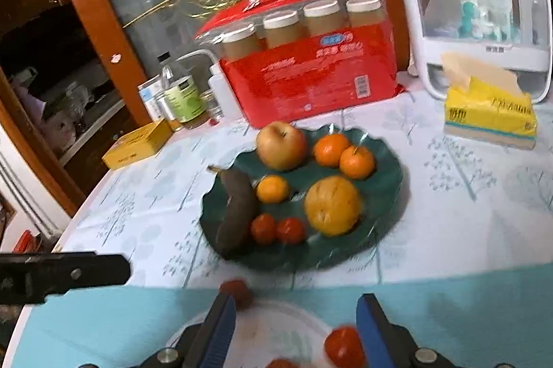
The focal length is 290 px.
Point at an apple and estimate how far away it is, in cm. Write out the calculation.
Position in the image: (280, 143)
Edges: (258, 133), (303, 159)
Apparent size = sqrt((303 - 258)^2 + (159 - 133)^2) = 52 px
Physical size: about 6.7 cm
Depth = focal length * physical size / apparent size = 290 * 6.7 / 52 = 37.4 cm
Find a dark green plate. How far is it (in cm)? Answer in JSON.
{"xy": [379, 190], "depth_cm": 29.8}
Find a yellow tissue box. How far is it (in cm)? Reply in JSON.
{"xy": [143, 141], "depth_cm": 57.8}
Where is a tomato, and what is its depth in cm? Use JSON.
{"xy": [342, 345], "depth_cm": 18.8}
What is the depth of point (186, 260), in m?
0.331
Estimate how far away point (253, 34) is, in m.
0.369
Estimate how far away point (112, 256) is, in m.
0.142
